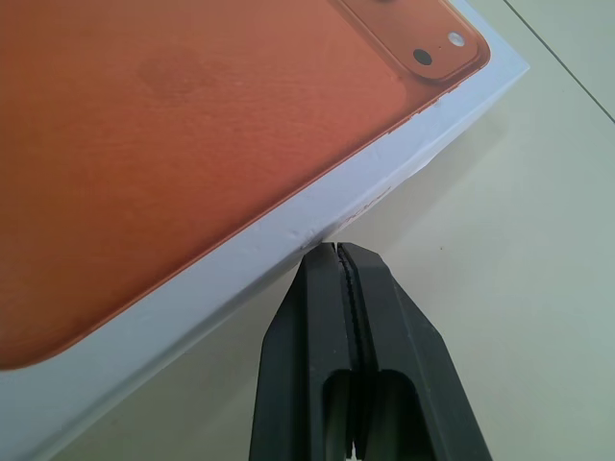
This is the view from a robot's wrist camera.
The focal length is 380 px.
Depth ordering question: point (63, 388) in front of point (290, 169) relative to the camera? (yes/no)
Answer: Yes.
Compute the norm of the vector from point (196, 96) to point (290, 169). (in meters) Roughly is fine.
Answer: About 0.03 m.
Of point (42, 388) and point (196, 96), which sits deeper in the scene?
Answer: Point (196, 96).
Along the optical axis, what's the offset from point (412, 323) to point (270, 95) in meters? Roughly is fine.
Answer: About 0.03 m.
I want to know how far point (240, 136) is from the camera. (in meters) Roughly is fine.
Answer: About 0.09 m.
